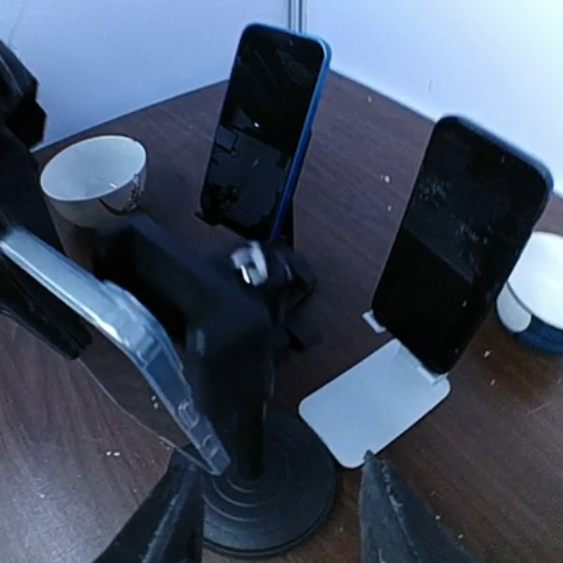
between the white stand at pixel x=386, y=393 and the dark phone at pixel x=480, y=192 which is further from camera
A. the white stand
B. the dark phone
A
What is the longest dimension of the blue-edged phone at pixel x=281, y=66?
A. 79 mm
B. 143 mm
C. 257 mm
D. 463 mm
B
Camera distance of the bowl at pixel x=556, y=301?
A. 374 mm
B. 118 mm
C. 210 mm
A
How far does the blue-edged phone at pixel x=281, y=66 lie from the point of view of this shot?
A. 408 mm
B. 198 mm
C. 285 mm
C
